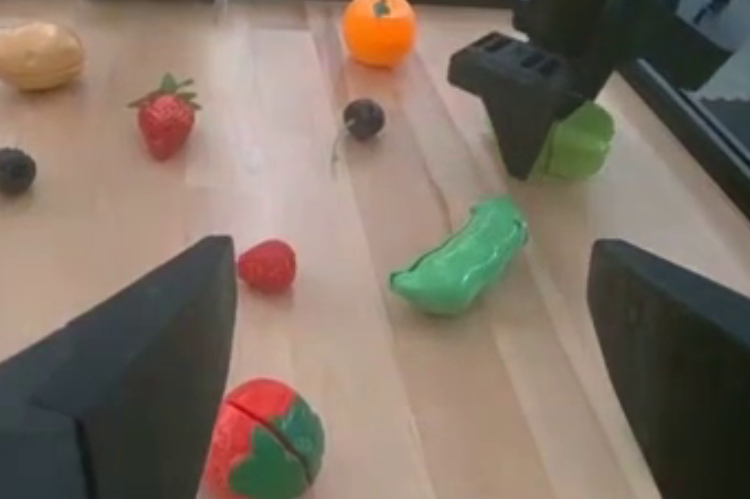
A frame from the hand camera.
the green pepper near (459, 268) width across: 2.9 cm.
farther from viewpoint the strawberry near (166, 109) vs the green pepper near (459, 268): The strawberry.
